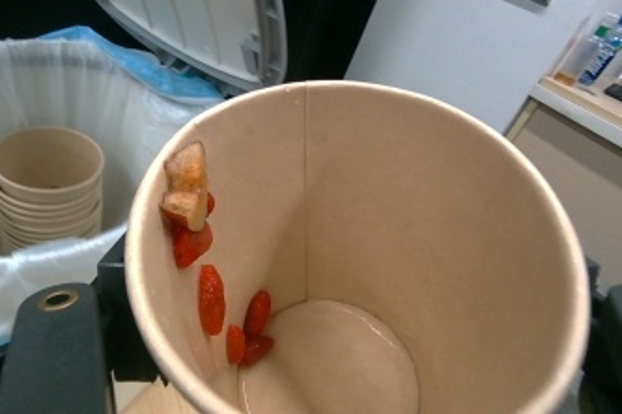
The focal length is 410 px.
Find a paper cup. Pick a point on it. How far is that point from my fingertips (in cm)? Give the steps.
Where the fingertips would meet: at (320, 221), depth: about 11.2 cm
Paper cup: at (361, 247), depth: about 14.5 cm
Ahead = object depth - fingertip depth = 14.5 - 11.2 = 3.3 cm
Right of the fingertips: about 1.7 cm
Down from the fingertips: about 1.2 cm
Straight-line distance = sqrt(ahead^2 + right^2 + down^2) = sqrt(3.3^2 + 1.7^2 + 1.2^2) = 3.9 cm
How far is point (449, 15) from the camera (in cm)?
137.7
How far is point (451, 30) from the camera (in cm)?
138.6
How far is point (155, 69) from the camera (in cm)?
28.8
